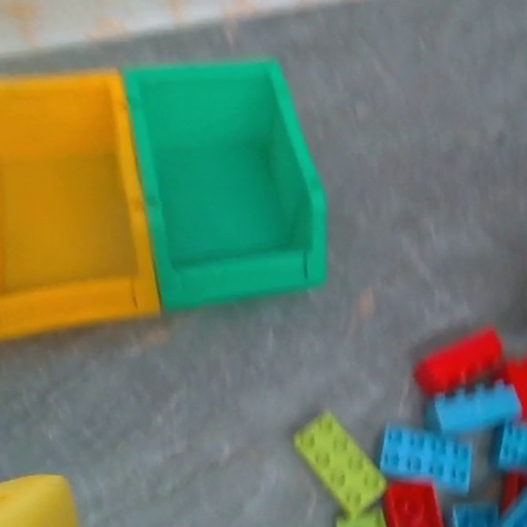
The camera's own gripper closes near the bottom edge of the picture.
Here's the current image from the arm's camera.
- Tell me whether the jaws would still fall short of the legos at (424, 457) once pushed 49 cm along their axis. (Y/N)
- N
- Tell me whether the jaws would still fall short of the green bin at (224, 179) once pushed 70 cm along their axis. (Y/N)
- N
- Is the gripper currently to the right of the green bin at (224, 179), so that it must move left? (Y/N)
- Y
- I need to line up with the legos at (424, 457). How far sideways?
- right by 60 mm
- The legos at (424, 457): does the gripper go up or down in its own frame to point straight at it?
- down
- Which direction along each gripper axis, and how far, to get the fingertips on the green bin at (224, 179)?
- left by 99 mm / down by 49 mm / forward by 407 mm
